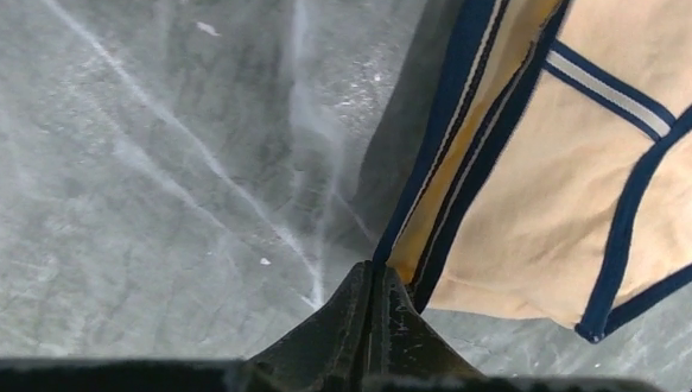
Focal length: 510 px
> Please compare the spot at (512, 311) and the spot at (246, 221) and say which is nearer to the camera.
spot at (246, 221)
> What depth does the camera see the spot at (181, 315) at, in millimeters?
159
> Give me the depth of the spot at (481, 45). Answer in millimeters.
129
> What's the range from the camera to the spot at (310, 115), in millimeters?
134
